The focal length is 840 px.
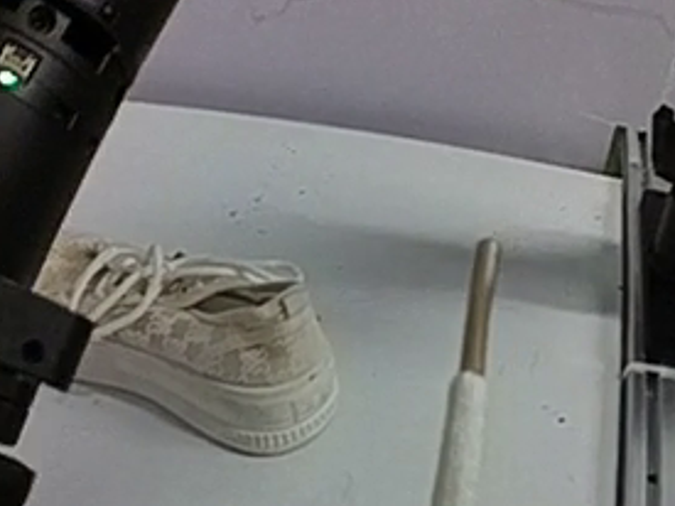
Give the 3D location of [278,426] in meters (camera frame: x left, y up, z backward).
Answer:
(0.032, -0.093, -0.445)

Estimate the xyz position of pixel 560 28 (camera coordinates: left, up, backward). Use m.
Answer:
(-0.187, 0.196, -0.686)

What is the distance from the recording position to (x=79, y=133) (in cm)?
16.2

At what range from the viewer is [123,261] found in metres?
0.507

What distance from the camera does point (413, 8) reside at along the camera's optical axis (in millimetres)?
709

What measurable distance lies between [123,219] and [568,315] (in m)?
0.341

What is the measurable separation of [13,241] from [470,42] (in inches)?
24.18

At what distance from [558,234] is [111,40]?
515 millimetres

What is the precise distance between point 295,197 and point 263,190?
0.090 ft

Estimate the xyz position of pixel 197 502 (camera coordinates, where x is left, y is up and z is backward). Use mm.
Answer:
(76, -132, -430)

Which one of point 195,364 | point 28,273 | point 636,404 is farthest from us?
point 636,404

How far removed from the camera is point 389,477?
44.5 centimetres

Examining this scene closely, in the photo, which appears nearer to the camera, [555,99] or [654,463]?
[654,463]

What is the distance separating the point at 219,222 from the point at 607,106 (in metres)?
0.352

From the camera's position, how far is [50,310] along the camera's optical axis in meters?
0.133

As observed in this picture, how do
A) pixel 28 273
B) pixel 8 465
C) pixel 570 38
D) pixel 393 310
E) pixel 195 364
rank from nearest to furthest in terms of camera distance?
pixel 8 465 < pixel 28 273 < pixel 195 364 < pixel 393 310 < pixel 570 38

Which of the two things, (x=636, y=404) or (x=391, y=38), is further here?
(x=391, y=38)

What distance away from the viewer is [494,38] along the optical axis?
2.315 ft

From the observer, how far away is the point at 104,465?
0.450 meters

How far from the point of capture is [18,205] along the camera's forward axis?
0.152 m

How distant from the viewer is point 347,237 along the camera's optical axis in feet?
2.038

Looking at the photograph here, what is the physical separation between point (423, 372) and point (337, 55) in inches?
13.80

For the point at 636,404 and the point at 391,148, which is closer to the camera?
the point at 636,404
